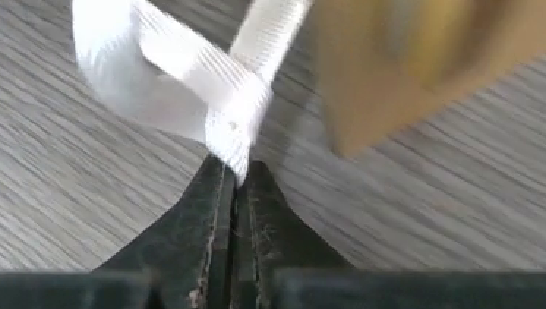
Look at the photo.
Which one is closer up, point 73,188 or point 155,88? point 155,88
How far off is point 113,194 from whoever took this picture? Use inches. Digits only. 6
the camera and point 70,179 less than 3 inches apart? (yes/no) No.
Give me the depth of point 350,230. Use inches. Digits only. 6
What's the z-distance of point 299,85 from the camera? Use inches. Digits only. 6
